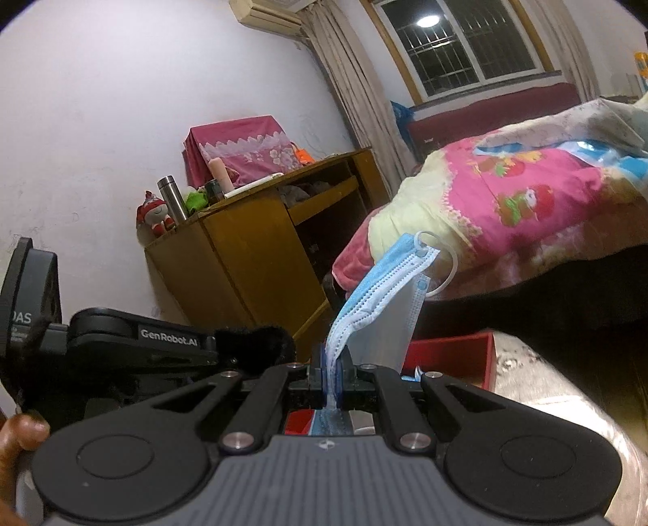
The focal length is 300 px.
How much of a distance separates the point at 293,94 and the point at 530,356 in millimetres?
2371

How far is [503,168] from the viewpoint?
44.6 centimetres

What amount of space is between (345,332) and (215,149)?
1.40 meters

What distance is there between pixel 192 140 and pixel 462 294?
50.37 inches

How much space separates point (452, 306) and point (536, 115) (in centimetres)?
244.9

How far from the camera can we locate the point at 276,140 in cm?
160.3

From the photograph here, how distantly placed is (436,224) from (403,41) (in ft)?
9.93

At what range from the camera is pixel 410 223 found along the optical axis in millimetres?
516

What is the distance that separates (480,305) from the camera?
0.48 metres

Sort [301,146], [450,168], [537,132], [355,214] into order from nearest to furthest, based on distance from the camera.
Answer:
[537,132] → [450,168] → [355,214] → [301,146]

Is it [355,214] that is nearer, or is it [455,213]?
[455,213]

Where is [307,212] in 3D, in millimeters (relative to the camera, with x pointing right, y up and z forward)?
(-72, 266, 1147)

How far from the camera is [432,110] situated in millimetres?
2360

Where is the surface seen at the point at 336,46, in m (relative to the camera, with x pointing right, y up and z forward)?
(0.099, 2.222, 2.227)

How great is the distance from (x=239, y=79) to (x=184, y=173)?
2.898 feet

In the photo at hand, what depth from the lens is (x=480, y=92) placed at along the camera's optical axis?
6.862 ft

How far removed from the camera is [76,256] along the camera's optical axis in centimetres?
79.5

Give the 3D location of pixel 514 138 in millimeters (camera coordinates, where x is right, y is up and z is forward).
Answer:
(503, 381, 628)

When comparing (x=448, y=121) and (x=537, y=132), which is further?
(x=448, y=121)

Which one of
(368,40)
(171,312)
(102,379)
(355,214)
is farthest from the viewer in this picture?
(368,40)

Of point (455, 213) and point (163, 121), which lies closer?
point (455, 213)

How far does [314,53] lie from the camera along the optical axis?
7.996ft

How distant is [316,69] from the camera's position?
7.878 ft
